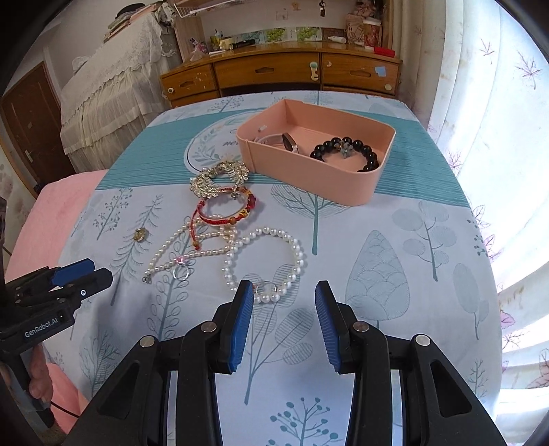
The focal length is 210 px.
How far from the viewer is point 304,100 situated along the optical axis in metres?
0.391

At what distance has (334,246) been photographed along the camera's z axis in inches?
7.82

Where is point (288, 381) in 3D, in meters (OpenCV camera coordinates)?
(0.005, 0.115, 0.138)

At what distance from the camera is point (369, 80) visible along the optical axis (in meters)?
0.665

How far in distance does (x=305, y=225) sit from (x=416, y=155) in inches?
8.99

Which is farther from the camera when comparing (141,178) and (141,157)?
(141,157)

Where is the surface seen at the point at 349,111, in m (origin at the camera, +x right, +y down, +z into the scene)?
(0.133, -0.247, 0.351)

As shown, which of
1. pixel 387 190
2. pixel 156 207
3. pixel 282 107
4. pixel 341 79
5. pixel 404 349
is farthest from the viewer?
pixel 341 79

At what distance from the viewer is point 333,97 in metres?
0.390

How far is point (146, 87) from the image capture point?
30.85 inches

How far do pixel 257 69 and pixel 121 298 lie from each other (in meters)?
0.993

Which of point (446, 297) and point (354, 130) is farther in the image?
point (354, 130)

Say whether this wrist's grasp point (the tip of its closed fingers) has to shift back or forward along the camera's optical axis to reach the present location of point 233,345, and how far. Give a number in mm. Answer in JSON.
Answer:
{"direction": "back", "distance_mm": 63}

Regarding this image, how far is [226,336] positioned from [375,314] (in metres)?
0.138

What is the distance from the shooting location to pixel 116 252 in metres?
0.222

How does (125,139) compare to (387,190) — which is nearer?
(387,190)

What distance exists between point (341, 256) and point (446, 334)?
0.441ft

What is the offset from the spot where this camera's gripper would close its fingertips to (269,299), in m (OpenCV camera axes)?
(-0.012, 0.019, 0.048)

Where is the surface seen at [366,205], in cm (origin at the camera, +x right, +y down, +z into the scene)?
(9.4, -3.4, 22.2)

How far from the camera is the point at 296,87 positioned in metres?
0.786

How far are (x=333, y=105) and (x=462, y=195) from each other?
0.302 meters

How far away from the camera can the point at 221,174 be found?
10.75 inches

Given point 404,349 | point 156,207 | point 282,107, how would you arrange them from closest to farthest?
point 404,349 → point 156,207 → point 282,107

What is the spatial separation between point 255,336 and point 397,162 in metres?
0.284

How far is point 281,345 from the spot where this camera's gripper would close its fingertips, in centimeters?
5.9

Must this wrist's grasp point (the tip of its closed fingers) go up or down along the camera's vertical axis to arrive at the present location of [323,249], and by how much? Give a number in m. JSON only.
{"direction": "up", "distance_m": 0.023}

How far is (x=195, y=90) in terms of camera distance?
84.3 cm
